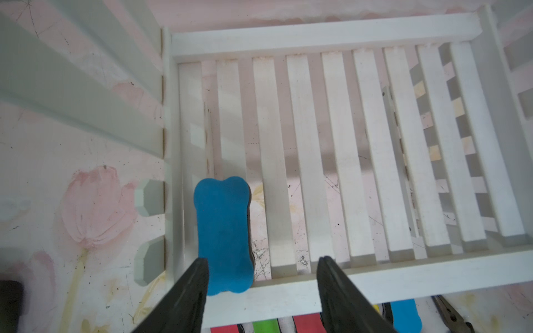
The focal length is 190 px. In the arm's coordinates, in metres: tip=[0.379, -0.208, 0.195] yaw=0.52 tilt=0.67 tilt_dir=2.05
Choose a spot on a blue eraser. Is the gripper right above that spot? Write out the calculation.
Blue eraser: at (223, 198)
Going straight down, the gripper lands at: (261, 247)
Gap right in the image ~ -0.027 m
Gap up in the image ~ 0.034 m
Image right, in the arm's axes = (cos(yaw), sin(yaw)) = (cos(0.52), sin(0.52)) = (0.868, 0.497)
Image up, in the arm's axes = (-sin(yaw), cos(yaw)) = (-0.497, 0.868)
Move = gap right * image right + gap up * image up = -0.027 * (0.868, 0.497) + 0.034 * (-0.497, 0.868) = (-0.040, 0.016) m
Target = tip + move = (0.379, -0.208) + (-0.040, 0.016) = (0.339, -0.192) m
Length of the move = sqrt((-0.040)**2 + 0.016**2) = 0.043 m
Lined up (within 0.02 m)? 0.043 >= 0.02, so no
